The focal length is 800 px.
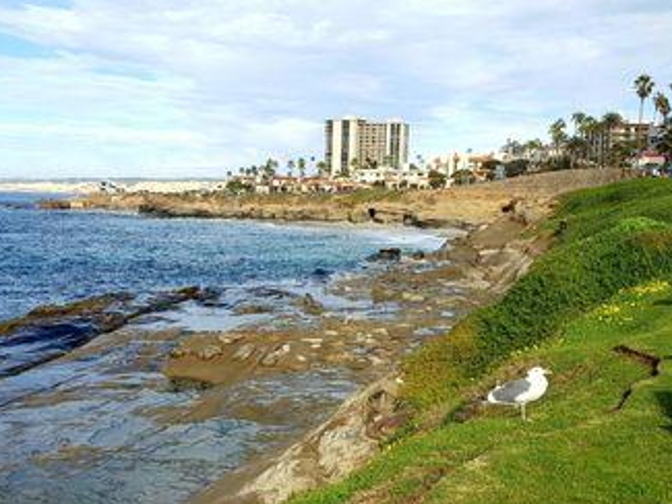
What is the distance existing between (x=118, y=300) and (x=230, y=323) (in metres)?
9.56

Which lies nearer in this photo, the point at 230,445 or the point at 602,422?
the point at 602,422

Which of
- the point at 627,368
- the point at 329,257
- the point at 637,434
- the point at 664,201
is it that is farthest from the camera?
the point at 329,257

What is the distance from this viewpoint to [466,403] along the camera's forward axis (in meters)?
12.7

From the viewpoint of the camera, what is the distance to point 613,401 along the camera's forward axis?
11.0 m

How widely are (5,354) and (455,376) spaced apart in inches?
686

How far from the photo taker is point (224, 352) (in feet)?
84.9

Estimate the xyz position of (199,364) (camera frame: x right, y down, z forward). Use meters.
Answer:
(-4.34, 3.59, 25.13)

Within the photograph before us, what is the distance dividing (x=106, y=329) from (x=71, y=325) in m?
1.71

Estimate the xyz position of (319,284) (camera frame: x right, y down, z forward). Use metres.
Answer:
(-0.99, 1.91, 46.96)

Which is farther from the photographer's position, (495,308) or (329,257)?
(329,257)

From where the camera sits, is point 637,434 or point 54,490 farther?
point 54,490

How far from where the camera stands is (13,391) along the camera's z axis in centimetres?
2292

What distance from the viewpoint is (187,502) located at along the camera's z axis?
14431mm

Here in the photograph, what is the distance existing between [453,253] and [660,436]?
170ft

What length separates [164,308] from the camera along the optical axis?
38.6 meters

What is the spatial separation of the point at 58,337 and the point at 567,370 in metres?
23.1

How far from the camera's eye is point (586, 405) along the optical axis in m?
11.0

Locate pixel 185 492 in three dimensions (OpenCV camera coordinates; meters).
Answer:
(-2.92, 4.66, 15.21)

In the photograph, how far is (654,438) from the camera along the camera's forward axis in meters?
9.30

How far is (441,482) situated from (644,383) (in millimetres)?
4318

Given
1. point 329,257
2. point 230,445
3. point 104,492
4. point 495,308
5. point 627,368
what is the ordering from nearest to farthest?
point 627,368, point 104,492, point 230,445, point 495,308, point 329,257

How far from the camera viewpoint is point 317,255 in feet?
232
